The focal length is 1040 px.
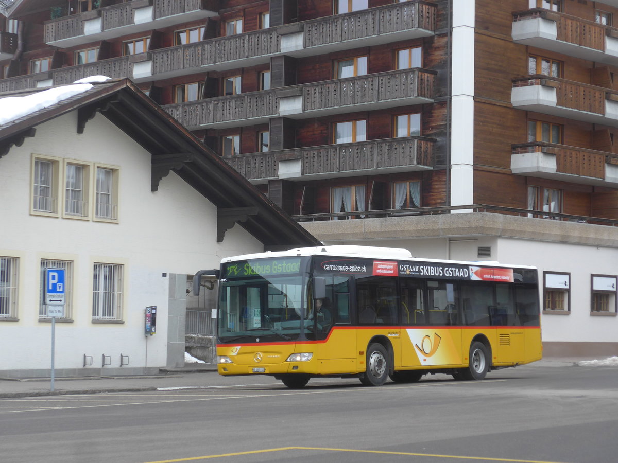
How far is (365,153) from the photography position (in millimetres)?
41625

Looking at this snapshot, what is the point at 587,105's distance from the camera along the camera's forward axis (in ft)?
141

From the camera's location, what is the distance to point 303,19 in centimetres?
4584

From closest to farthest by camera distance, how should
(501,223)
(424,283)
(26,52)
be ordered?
(424,283), (501,223), (26,52)

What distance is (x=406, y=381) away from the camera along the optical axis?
24.7 metres

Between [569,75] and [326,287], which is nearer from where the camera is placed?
[326,287]

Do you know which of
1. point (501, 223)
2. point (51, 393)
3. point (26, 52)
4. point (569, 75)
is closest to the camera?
point (51, 393)

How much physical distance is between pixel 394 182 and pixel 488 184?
4.07 m

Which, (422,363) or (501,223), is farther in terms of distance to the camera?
(501,223)

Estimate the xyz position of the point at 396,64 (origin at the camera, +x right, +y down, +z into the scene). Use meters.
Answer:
(3.60, -6.87, 42.53)

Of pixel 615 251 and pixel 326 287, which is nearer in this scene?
pixel 326 287

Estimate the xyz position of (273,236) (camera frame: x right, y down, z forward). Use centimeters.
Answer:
(-107, 15, 3155)

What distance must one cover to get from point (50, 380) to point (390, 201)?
2188 centimetres

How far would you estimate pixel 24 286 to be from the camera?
81.8 feet

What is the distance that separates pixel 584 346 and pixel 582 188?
8.13 metres

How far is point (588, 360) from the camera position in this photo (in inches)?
1463

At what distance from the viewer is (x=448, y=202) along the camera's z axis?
4022cm

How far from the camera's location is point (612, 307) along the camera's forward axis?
41875 mm

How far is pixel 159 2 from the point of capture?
4944 centimetres

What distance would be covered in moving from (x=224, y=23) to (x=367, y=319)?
29.6 meters

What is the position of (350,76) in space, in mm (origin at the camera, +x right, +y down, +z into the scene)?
(1764, -6525, 43625)

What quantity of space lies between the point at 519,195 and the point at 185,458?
110ft

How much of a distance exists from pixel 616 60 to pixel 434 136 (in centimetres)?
1004
